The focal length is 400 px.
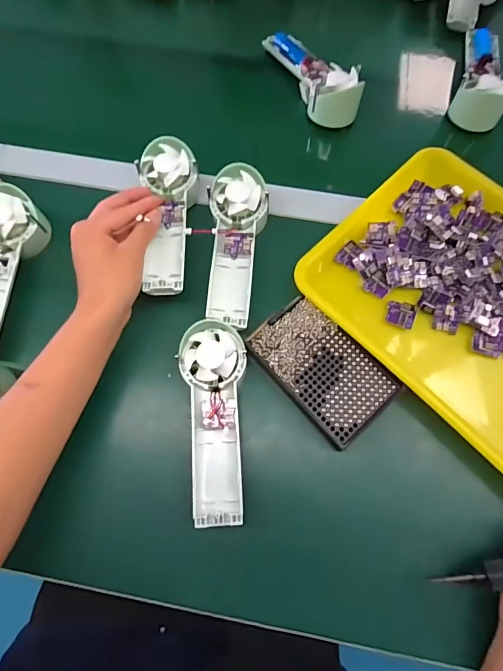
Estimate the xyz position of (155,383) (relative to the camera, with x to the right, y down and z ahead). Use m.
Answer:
(-0.097, 0.047, 0.410)

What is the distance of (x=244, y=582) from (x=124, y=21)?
962 mm

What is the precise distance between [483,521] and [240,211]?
1.219 ft

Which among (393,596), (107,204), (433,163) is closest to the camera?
(393,596)

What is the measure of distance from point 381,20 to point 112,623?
2.877ft

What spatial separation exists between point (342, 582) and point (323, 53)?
784mm

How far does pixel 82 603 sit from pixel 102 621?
2.7 centimetres

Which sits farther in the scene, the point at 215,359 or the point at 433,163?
the point at 433,163

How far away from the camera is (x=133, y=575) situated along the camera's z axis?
390 millimetres

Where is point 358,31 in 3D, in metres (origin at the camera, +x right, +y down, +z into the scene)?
(0.174, -0.495, 0.623)

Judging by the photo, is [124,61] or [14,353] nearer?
[14,353]

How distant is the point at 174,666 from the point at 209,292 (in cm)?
37.8

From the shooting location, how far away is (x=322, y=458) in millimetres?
389

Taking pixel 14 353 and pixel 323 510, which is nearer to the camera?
pixel 323 510

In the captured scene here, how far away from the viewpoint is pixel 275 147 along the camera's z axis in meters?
1.023

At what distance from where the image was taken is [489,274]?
1.346 feet

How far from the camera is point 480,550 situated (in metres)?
0.353

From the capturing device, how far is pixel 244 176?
424 millimetres

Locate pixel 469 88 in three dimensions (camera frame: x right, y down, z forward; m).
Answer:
(0.268, -0.304, 0.470)

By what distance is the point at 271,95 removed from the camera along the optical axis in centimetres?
93.6

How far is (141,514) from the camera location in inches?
15.69

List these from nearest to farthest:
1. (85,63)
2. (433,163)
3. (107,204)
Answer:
1. (107,204)
2. (433,163)
3. (85,63)

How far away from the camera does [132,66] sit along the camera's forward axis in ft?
2.774
